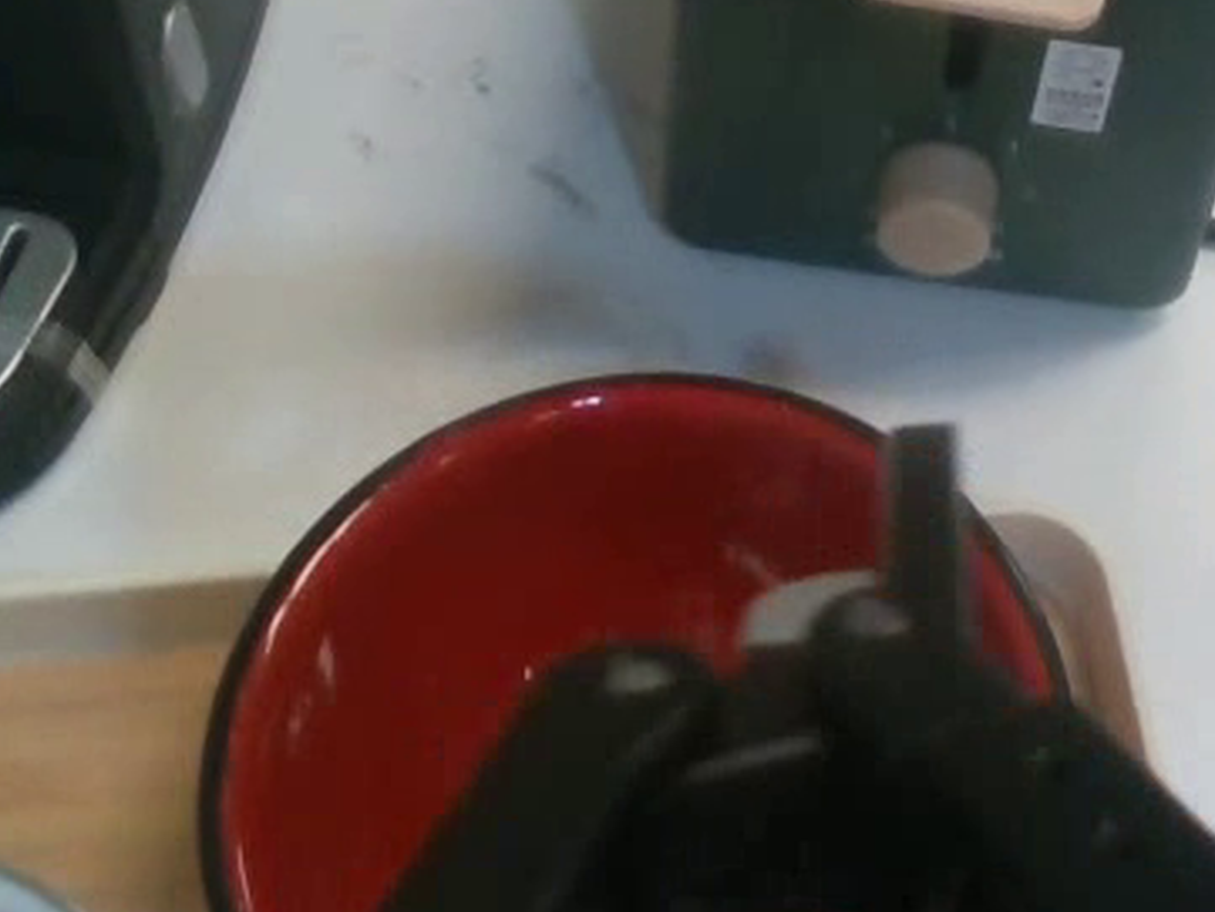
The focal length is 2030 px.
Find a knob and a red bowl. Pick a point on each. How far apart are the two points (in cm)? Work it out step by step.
Knob: pixel (937, 186), depth ≈ 46.2 cm
Red bowl: pixel (594, 513), depth ≈ 41.8 cm
Offset in the image plane ≈ 9.8 cm
Depth offset = 46.2 - 41.8 = 4.4 cm
Straight-line distance = sqrt(offset in the image plane^2 + depth offset^2) = sqrt(9.8^2 + 4.4^2) = 10.7 cm
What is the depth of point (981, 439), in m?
0.49
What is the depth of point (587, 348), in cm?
49.5
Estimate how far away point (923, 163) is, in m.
0.47
